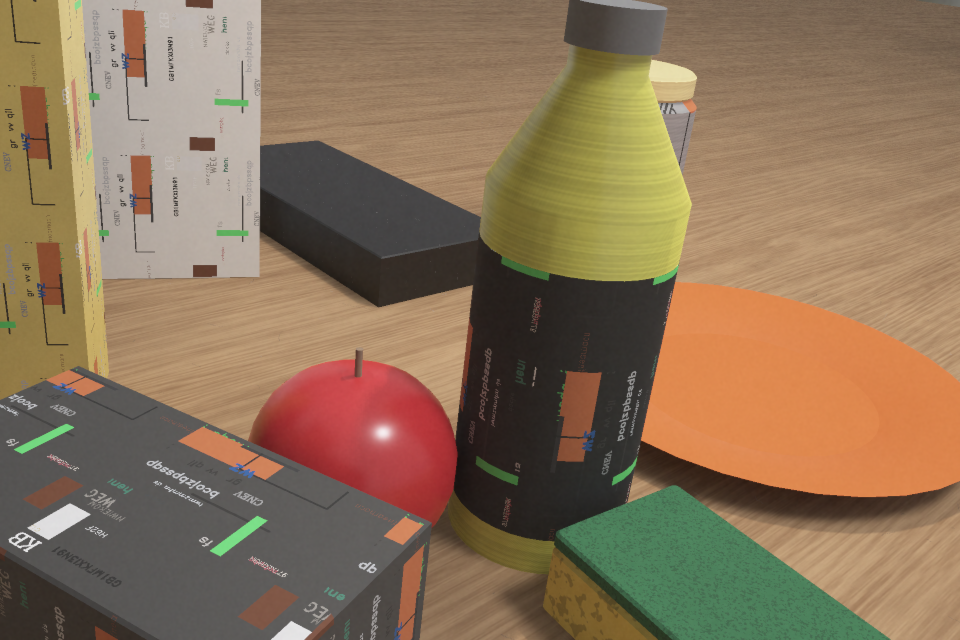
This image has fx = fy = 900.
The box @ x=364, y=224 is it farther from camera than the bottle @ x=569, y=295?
Yes.
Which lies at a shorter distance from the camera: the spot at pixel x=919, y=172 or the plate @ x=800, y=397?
plate @ x=800, y=397
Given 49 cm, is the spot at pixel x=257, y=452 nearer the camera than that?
Yes.
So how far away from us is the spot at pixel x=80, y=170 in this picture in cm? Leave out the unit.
34.9
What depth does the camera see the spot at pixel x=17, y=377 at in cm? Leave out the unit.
36.4
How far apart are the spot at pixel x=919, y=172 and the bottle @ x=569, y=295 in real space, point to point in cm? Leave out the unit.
85.2
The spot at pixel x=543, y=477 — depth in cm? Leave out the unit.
30.9
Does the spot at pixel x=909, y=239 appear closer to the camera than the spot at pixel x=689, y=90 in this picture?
No.
